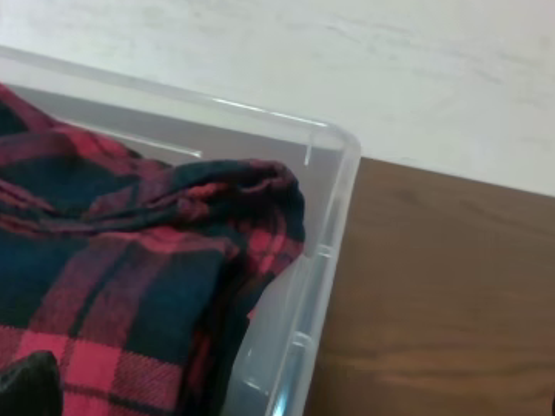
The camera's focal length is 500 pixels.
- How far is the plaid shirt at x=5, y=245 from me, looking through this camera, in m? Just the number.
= 0.172
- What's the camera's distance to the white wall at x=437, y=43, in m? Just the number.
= 0.546
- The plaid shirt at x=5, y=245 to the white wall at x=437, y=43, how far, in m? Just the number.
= 0.500
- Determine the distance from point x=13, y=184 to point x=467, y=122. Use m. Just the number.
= 0.508
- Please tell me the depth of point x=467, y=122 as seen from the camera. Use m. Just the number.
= 0.583
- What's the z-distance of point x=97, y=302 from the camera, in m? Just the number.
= 0.153
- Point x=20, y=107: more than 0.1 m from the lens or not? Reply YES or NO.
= YES
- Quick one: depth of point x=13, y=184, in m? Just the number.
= 0.214
